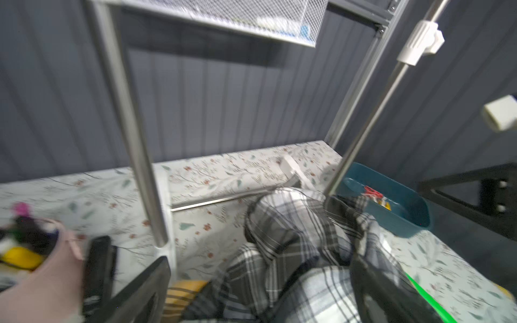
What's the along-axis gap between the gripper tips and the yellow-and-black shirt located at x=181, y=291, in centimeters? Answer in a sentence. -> Counting only the direction the gripper points, the yellow-and-black shirt located at x=181, y=291 is ahead of the jaw tips by 7 centimeters.
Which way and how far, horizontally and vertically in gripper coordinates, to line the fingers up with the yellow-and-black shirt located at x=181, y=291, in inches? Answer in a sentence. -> To line the gripper up with the yellow-and-black shirt located at x=181, y=291 in its own frame, it should move 4 inches to the left and 6 inches down.
